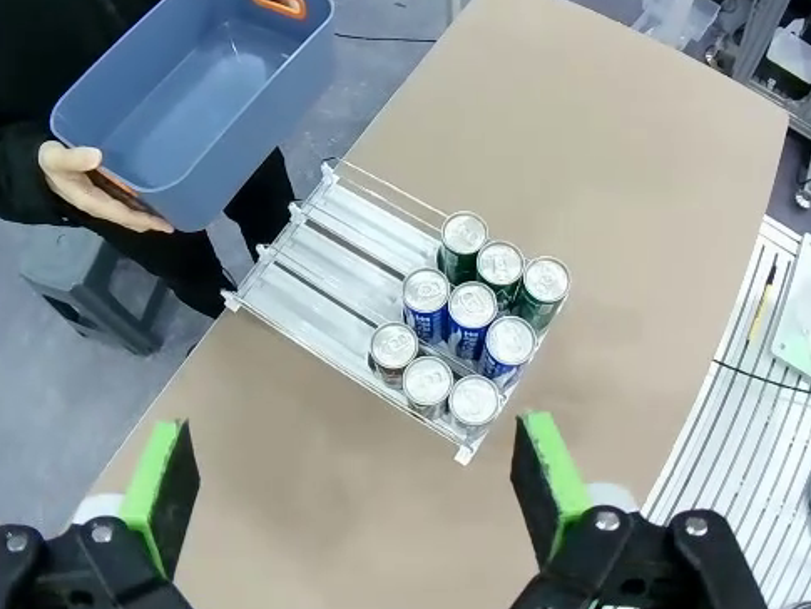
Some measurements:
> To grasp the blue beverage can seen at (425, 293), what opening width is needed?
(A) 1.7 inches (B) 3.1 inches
(A) 1.7 inches
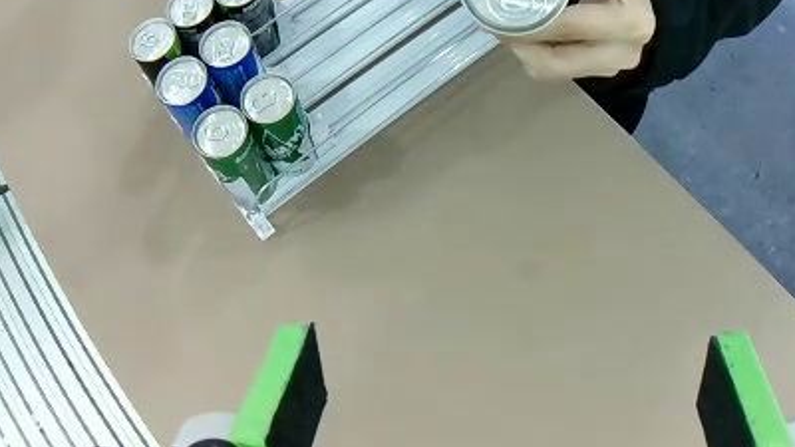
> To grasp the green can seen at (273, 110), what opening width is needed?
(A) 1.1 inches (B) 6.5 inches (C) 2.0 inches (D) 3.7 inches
(C) 2.0 inches
